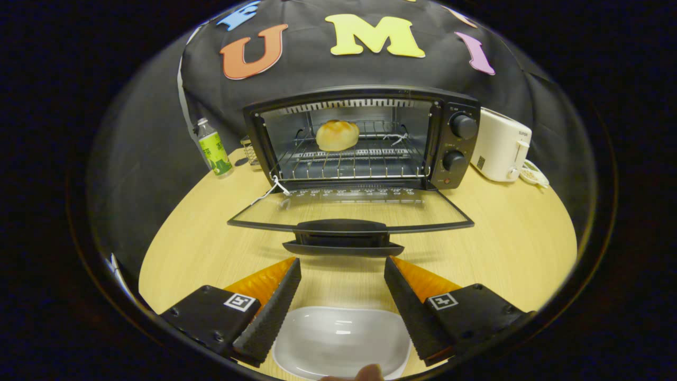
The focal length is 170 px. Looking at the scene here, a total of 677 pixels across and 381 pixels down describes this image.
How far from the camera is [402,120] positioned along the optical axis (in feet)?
1.072

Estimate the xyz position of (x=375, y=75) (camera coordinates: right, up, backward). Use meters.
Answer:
(0.105, 0.457, -0.419)

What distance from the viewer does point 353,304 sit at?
0.505 ft

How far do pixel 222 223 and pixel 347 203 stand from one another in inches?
9.48

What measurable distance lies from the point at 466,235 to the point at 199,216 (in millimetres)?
516

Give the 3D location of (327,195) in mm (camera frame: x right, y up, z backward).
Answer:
(-27, 4, -303)

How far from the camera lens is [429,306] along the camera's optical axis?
0.205 feet

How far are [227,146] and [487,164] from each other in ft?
2.903

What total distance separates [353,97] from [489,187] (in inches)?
13.21

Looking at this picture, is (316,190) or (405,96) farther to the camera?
(316,190)

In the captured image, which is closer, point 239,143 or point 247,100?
point 247,100

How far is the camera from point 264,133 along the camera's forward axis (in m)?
0.213

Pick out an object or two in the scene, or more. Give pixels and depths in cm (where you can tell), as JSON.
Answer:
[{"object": "pale wooden table", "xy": [508, 238]}, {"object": "black toaster oven", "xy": [449, 137], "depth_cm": 18.7}]

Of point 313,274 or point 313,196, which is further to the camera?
point 313,196

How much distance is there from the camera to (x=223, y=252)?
216mm

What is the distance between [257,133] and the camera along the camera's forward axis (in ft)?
0.684

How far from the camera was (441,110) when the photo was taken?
0.537 ft

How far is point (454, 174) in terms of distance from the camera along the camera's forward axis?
8.94 inches
